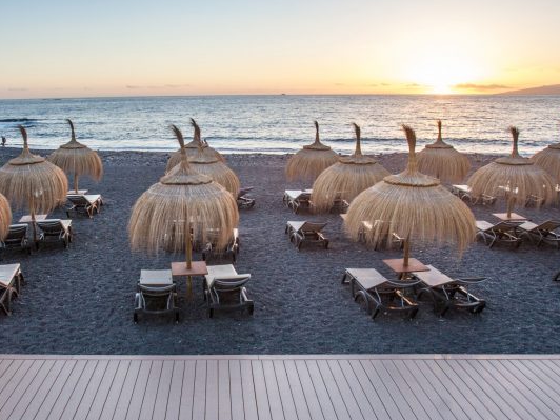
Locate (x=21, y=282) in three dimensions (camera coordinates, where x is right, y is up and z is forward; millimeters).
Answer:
(-4898, -1375, 8347)

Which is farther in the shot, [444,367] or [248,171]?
[248,171]

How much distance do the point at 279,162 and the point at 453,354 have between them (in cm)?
1965

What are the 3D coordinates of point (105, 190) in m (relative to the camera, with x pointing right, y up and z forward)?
(-6.64, 0.76, 17.05)

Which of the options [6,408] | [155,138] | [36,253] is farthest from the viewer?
[155,138]

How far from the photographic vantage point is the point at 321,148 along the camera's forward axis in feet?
49.8

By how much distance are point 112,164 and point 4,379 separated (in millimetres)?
19648

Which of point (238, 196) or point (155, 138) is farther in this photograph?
point (155, 138)

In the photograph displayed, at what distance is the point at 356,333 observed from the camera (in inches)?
282

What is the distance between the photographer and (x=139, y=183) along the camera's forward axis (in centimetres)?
1841

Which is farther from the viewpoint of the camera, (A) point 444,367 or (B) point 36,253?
(B) point 36,253

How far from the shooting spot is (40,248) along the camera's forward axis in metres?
10.4

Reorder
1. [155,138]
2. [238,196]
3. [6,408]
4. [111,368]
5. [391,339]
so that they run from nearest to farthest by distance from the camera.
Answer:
[6,408] → [111,368] → [391,339] → [238,196] → [155,138]

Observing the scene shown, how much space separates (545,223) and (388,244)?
11.4 ft

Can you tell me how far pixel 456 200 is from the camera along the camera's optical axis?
819 centimetres

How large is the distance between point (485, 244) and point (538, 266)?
1.40m

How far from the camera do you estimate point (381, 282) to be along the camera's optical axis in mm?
8000

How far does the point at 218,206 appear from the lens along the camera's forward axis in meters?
7.60

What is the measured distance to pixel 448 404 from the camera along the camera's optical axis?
5.41m

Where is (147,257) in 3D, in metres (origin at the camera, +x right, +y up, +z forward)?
(-2.93, -1.03, 10.03)

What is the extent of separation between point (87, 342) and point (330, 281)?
460 cm

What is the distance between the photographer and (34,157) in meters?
10.9

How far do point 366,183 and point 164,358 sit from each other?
24.4 ft
